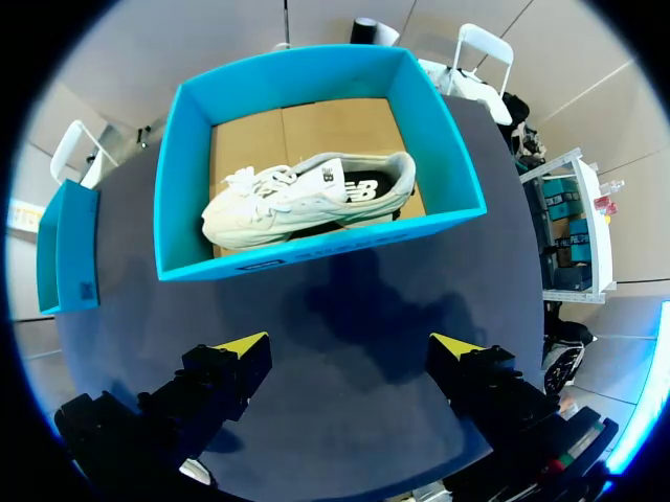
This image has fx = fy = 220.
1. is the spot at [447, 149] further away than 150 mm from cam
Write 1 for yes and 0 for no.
1
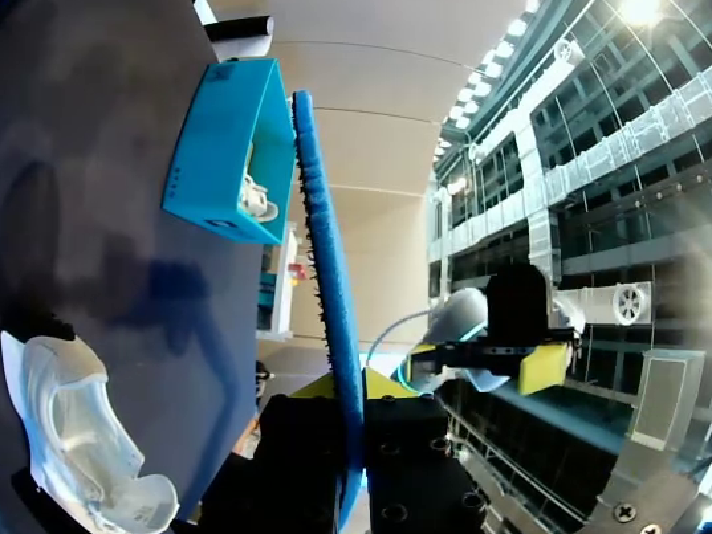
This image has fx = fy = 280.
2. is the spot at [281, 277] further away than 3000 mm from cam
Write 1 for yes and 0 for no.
0
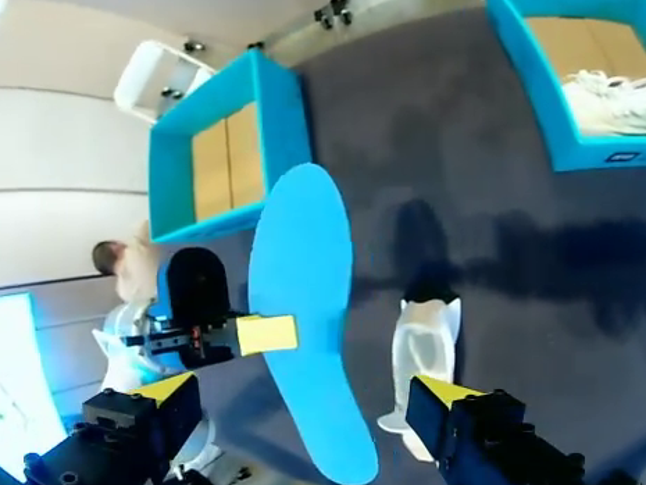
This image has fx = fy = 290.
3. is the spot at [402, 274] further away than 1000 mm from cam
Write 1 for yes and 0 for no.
0
